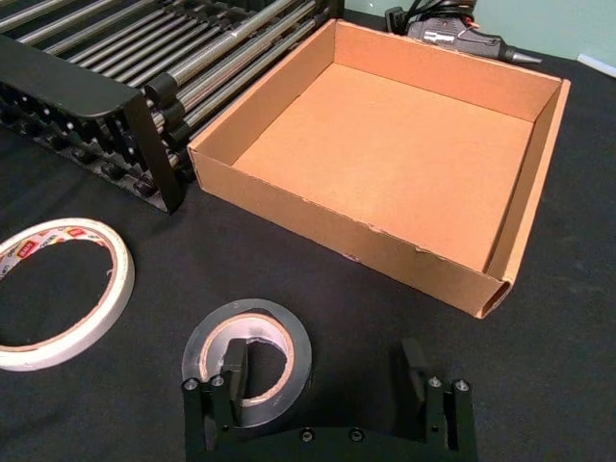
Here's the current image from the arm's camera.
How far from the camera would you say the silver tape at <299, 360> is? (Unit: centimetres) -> 18.4 cm
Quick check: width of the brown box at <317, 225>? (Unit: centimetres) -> 20.3 cm
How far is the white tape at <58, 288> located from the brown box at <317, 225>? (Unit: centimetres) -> 15.8 cm
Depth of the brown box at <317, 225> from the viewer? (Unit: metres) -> 0.227 m
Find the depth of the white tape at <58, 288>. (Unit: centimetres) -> 22.3 cm
